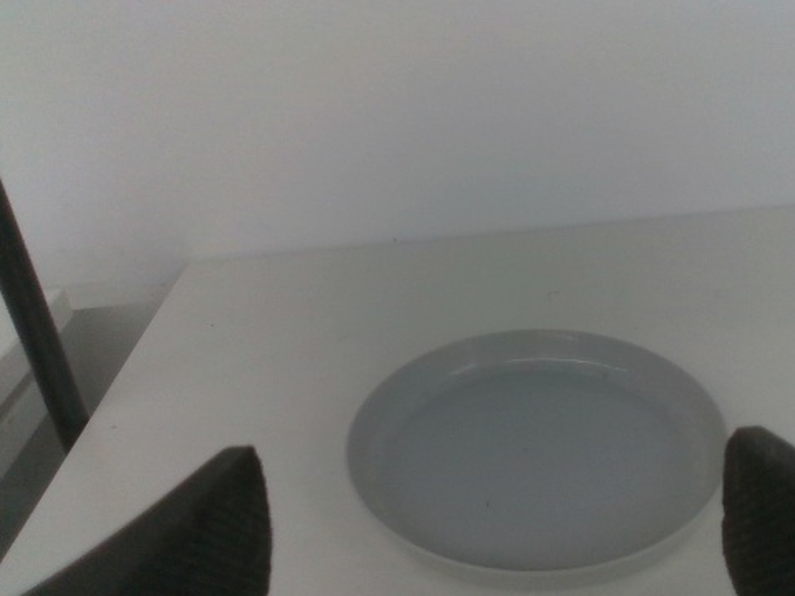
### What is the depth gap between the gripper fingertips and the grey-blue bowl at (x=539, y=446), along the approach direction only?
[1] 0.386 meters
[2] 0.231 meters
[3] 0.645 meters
2

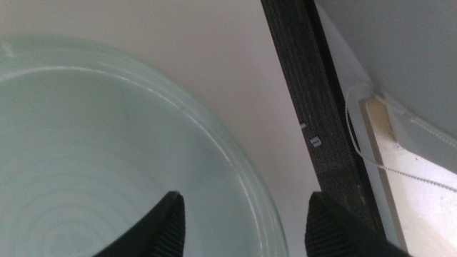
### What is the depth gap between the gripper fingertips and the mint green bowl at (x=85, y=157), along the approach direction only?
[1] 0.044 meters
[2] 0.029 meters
2

